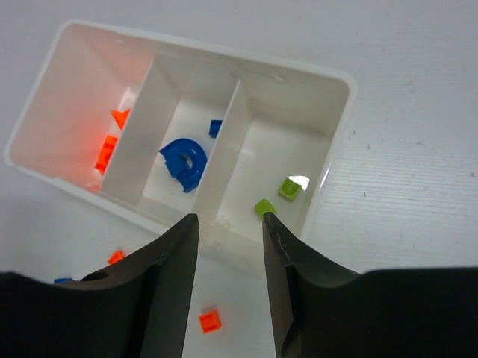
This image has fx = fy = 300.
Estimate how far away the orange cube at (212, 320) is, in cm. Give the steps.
Actual span: about 1.9 cm
Edge pixels: (200, 324), (220, 318)
Span in the image = sqrt((220 - 200)^2 + (324 - 318)^2) = 21 px
Depth = focal length * actual span / span in the image = 300 * 1.9 / 21 = 27.1 cm
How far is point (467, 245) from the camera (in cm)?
23.7
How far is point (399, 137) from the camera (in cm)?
26.4
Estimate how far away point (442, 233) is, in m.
0.24
